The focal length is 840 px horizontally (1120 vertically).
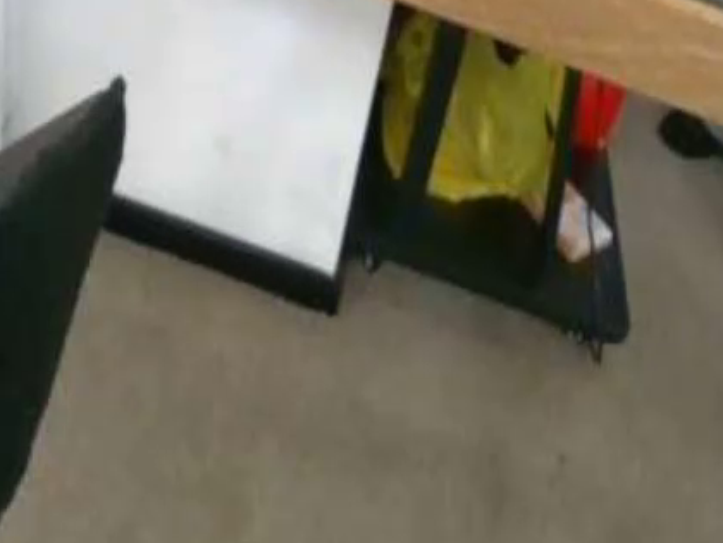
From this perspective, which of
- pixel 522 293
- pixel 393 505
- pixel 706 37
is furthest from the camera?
pixel 522 293

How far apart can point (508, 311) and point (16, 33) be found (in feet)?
2.527

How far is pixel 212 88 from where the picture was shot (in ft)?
3.643

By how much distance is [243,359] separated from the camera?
116.1 centimetres

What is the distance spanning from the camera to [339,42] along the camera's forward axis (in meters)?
1.061

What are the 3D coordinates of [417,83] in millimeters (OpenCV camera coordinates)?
(84, -212, 1251)

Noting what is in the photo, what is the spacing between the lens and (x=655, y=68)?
0.734ft

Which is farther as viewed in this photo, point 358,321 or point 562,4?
point 358,321

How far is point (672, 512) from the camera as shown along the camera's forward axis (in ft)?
3.846

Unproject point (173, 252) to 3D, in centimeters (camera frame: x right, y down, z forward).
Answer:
(-27.1, -2.3, 122.6)

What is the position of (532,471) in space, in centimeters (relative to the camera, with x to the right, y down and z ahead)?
(22.9, 19.7, 115.5)

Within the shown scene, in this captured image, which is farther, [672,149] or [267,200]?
[672,149]

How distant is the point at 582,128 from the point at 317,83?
530mm

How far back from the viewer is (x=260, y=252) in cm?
121.9

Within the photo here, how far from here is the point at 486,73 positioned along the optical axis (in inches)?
49.69

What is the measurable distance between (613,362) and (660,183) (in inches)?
17.60

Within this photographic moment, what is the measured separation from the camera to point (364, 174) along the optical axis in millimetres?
1217

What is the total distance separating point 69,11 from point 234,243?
32.7 centimetres

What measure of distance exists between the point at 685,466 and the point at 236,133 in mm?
724

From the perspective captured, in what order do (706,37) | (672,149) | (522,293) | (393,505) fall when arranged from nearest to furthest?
(706,37) → (393,505) → (522,293) → (672,149)

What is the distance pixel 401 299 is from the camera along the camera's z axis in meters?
1.285

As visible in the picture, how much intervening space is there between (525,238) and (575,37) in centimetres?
111.4

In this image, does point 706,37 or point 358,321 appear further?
point 358,321
